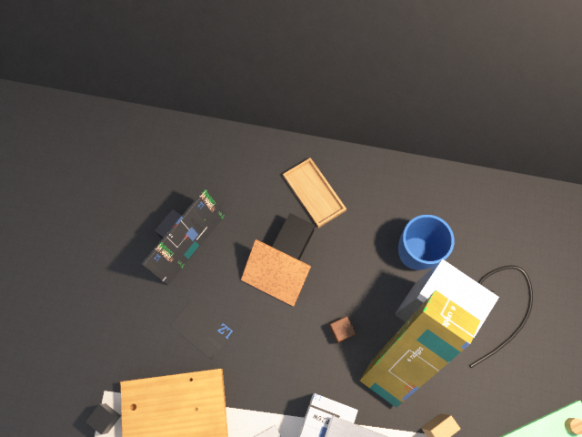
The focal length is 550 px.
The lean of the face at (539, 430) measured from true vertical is 90°.
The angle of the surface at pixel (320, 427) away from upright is 90°.
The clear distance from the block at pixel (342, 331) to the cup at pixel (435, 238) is 4.9 inches.
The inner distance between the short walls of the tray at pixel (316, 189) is 4.0 inches.
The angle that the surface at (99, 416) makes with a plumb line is 90°.
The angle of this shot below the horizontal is 73°.
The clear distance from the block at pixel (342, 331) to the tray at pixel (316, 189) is 6.1 inches.
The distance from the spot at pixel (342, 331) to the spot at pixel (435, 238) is 8.4 inches.
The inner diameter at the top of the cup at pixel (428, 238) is 2.7 inches.
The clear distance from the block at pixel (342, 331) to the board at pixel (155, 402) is 7.0 inches.
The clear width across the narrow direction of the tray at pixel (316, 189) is 1.9 inches.
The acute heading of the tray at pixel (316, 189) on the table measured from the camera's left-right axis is 57°.
